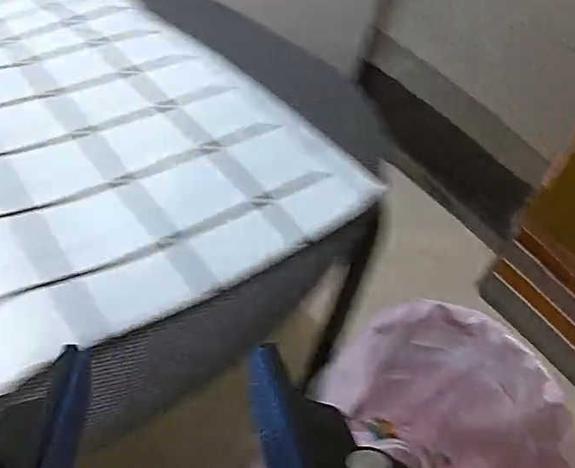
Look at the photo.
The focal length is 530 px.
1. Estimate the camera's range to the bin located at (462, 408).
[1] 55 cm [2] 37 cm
[1]
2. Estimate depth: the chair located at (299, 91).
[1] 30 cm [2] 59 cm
[1]
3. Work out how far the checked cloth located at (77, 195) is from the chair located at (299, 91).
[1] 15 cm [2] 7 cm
[1]
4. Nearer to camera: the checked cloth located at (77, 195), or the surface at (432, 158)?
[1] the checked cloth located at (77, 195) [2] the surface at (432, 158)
[1]
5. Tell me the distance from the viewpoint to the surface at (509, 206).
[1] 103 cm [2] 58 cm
[1]
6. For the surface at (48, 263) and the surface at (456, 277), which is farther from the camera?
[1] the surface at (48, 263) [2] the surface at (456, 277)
[2]
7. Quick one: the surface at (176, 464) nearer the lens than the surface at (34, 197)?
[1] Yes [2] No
[2]
